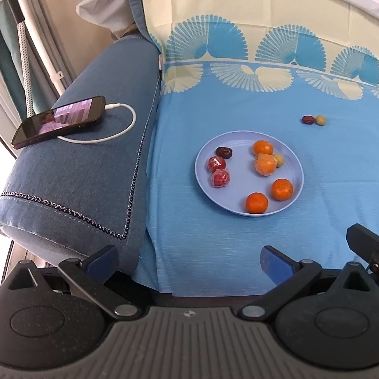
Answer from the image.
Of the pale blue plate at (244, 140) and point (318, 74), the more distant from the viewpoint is point (318, 74).
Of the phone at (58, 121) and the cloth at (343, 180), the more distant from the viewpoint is the cloth.
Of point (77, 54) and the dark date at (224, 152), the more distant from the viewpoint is point (77, 54).
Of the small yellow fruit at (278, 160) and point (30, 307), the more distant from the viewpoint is the small yellow fruit at (278, 160).
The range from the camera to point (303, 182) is 344 millimetres.
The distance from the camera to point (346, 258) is 278 millimetres.
